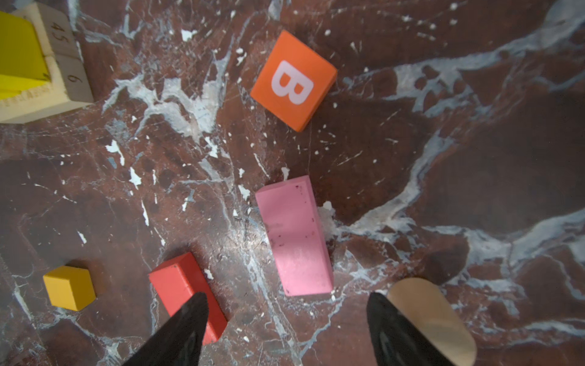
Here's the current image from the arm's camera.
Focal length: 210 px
How far away does the orange cube located at <292, 79> sit from the point where this was shot? Answer in a sentence.
=> The camera is 3.7 in from the orange cube located at <292, 79>.
Depth to the spot at <97, 93>, please. Tell me briefly.
=> Maybe 5.4 in.
Is the pink brick located at <294, 235> nearer to the point the photo was taken from than the red brick located at <183, 285>?
=> yes
What depth does the camera see the tan cylinder located at <432, 319> at? Tell me briefly.
=> Looks like 3.6 in.
Give me the range from the camera to the spot at <172, 37>. Answer in a sentence.
=> The camera is 4.6 in from the spot at <172, 37>.
